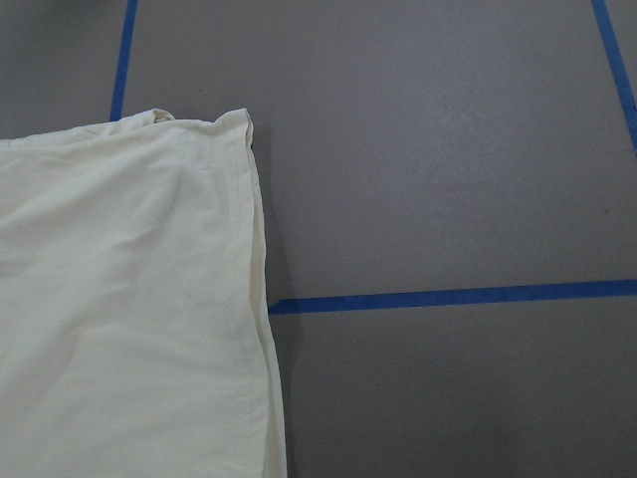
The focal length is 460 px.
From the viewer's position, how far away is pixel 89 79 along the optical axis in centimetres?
40.6

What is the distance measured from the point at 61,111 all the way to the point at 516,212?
38.0 centimetres

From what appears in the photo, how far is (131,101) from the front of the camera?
0.392m

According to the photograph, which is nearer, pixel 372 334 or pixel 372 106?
pixel 372 334

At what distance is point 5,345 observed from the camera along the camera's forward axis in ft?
1.071

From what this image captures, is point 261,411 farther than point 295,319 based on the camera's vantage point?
No

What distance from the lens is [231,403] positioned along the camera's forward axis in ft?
0.955

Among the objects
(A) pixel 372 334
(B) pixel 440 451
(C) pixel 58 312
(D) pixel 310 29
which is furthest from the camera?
(D) pixel 310 29

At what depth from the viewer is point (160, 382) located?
299mm

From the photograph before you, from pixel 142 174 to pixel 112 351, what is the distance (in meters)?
0.135

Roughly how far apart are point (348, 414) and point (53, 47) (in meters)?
0.414

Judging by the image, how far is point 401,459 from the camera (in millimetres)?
273

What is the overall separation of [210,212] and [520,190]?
22.2cm

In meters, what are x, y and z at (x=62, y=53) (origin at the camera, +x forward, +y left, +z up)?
(0.421, 0.236, 0.169)

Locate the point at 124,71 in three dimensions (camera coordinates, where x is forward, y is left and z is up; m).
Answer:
(0.404, 0.171, 0.146)

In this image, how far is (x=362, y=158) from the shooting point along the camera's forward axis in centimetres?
34.4

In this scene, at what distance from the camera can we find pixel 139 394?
0.986 feet

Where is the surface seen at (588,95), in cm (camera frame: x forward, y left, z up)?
(33.7, -19.8, 10.5)

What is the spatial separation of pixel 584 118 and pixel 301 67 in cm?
21.9

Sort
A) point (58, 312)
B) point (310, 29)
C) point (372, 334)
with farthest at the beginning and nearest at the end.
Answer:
point (310, 29) → point (58, 312) → point (372, 334)

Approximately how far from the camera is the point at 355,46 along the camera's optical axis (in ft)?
1.248

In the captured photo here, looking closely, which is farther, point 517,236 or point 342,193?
point 342,193

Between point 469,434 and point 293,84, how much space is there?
28.5cm
